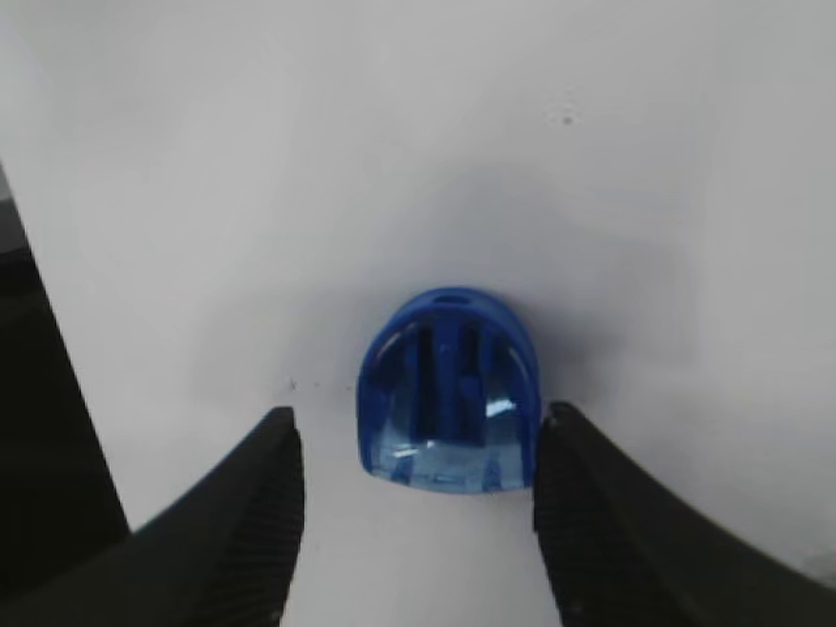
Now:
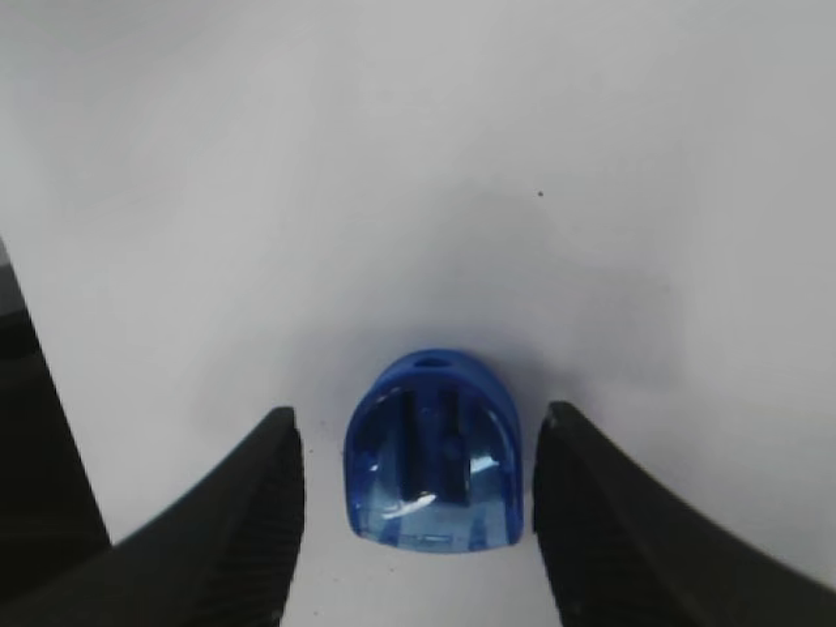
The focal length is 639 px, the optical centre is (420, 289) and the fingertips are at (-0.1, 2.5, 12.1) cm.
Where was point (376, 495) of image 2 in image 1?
[389, 433]
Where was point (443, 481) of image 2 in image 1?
[458, 420]
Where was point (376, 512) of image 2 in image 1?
[388, 450]
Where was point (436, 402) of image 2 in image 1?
[456, 339]
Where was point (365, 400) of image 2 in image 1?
[379, 337]
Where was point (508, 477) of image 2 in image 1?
[526, 419]
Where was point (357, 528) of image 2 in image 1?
[368, 465]
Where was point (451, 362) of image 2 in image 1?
[472, 299]
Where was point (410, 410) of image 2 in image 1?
[428, 347]
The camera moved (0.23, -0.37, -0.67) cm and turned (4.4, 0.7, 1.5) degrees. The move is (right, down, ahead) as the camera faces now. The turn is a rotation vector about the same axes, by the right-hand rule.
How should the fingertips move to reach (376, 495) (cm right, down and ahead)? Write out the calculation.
Match in image 1: (389, 433)
Lens distortion: small
Without the rotation = (389, 433) rotated by (-4.4, -0.7, -1.5) degrees = (385, 487)
Disparity in x = 385 - 376 = 9 px, too small to triangulate
Depth: about 13.4 cm
Right of the camera = (x - centre x) * depth / focal length = (376 - 420) * 13.4 / 639 = -0.9 cm
Down from the camera = (y - centre y) * depth / focal length = (495 - 289) * 13.4 / 639 = 4.3 cm
From the fingertips = (right, down, depth) - fingertips = (-0.9, 4.3, 13.4) - (-0.1, 2.5, 12.1) = (-0.8, 1.8, 1.3) cm
Between the fingers? no
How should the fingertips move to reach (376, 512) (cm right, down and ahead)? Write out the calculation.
Match in image 1: (388, 450)
Lens distortion: small
Without the rotation = (388, 450) rotated by (-4.4, -0.7, -1.5) degrees = (384, 504)
Disparity in x = 384 - 376 = 8 px, too small to triangulate
Depth: about 13.4 cm
Right of the camera = (x - centre x) * depth / focal length = (376 - 420) * 13.4 / 639 = -0.9 cm
Down from the camera = (y - centre y) * depth / focal length = (512 - 289) * 13.4 / 639 = 4.7 cm
From the fingertips = (right, down, depth) - fingertips = (-0.9, 4.7, 13.4) - (-0.1, 2.5, 12.1) = (-0.8, 2.2, 1.3) cm
Between the fingers? no
